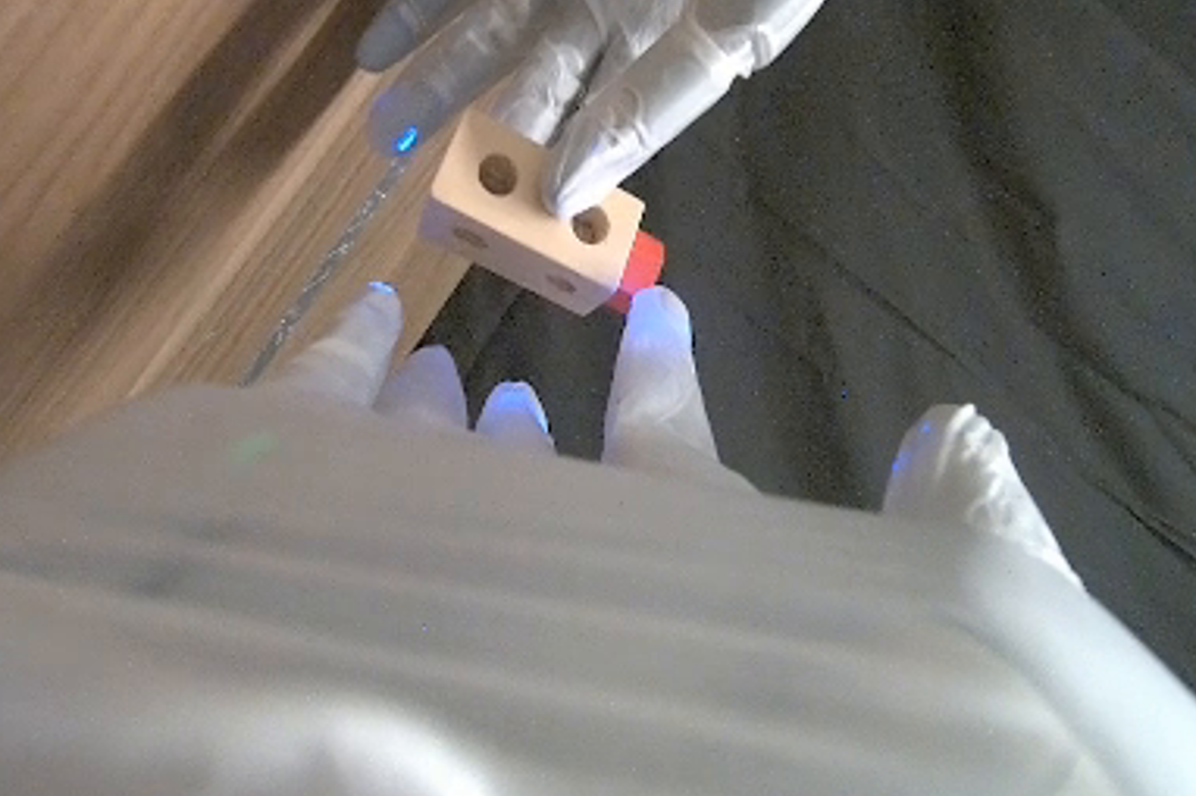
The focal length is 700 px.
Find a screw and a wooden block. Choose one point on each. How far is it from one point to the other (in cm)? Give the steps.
Screw: pixel (640, 255), depth ~ 22.2 cm
Wooden block: pixel (533, 208), depth ~ 20.3 cm
Offset across the image ~ 3.4 cm
Depth offset = 22.2 - 20.3 = 1.9 cm
Total distance = sqrt(offset across the image**2 + depth offset**2) = sqrt(3.4**2 + 1.9**2) = 3.9 cm
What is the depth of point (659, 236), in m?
0.670
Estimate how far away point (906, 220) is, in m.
0.692
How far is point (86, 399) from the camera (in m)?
0.265
